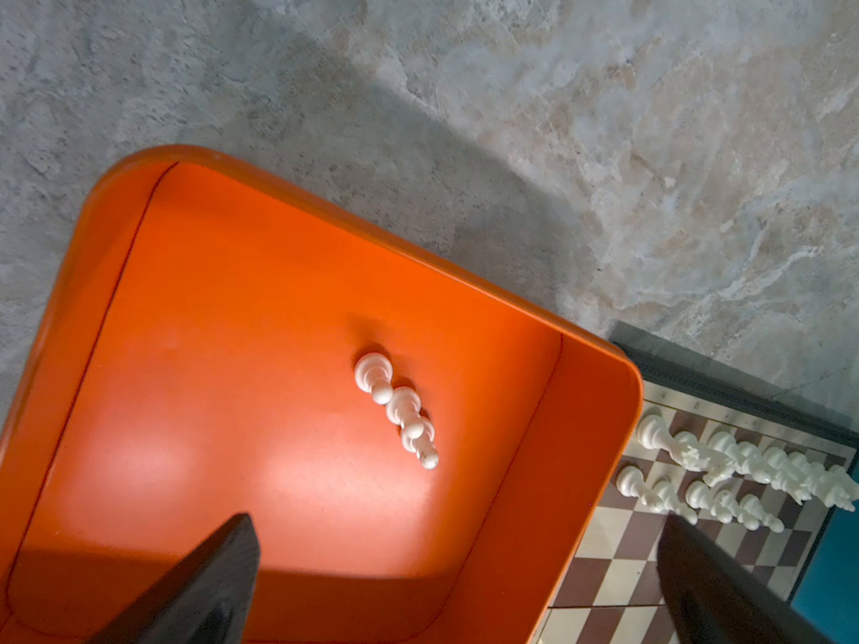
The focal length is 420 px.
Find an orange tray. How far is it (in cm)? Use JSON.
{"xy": [190, 409], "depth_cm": 15.7}
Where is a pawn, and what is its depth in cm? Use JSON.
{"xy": [372, 370], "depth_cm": 17.3}
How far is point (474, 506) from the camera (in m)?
0.218
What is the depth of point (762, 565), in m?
0.323
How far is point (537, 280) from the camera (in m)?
0.205
